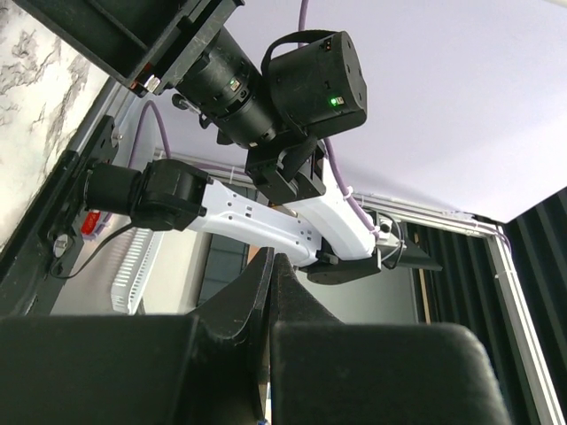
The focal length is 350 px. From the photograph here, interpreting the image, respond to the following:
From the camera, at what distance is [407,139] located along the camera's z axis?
0.713 metres

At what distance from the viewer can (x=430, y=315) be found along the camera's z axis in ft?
9.632

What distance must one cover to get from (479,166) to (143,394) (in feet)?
2.848

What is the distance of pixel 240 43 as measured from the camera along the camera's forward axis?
58.6cm

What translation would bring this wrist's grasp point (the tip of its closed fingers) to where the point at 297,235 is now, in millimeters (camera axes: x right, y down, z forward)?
(23, 9, 354)

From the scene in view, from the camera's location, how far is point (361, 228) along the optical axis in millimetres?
467

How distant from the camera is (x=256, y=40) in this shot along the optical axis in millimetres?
578

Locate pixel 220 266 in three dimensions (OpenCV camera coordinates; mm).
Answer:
(-472, 354, 2494)

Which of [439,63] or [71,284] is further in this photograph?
[439,63]

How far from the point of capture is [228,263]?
2508 millimetres

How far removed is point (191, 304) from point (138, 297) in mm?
1734

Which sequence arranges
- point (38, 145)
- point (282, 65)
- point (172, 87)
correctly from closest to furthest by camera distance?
point (172, 87)
point (282, 65)
point (38, 145)

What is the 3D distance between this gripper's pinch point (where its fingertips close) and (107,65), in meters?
0.139

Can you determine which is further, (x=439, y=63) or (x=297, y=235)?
(x=439, y=63)

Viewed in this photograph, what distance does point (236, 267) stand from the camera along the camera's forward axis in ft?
8.192

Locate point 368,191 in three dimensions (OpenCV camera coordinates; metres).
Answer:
(0.206, -0.063, 0.868)

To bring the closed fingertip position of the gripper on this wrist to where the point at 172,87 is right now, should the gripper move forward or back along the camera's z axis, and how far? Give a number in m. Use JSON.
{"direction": "forward", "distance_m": 0.065}

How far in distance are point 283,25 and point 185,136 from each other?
0.341m

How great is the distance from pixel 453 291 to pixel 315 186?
2777mm

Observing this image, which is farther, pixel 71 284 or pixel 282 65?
pixel 71 284

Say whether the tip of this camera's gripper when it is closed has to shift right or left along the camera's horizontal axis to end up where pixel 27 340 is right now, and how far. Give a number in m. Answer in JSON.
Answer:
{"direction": "left", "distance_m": 0.018}

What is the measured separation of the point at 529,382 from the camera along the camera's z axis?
736 millimetres

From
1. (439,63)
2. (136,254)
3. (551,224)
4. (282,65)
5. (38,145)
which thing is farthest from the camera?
(551,224)

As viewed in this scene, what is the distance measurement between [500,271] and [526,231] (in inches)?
62.24

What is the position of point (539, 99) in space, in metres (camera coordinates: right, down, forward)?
(0.453, -0.209, 0.611)

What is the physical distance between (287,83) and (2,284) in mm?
315

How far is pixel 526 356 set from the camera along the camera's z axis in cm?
75.5
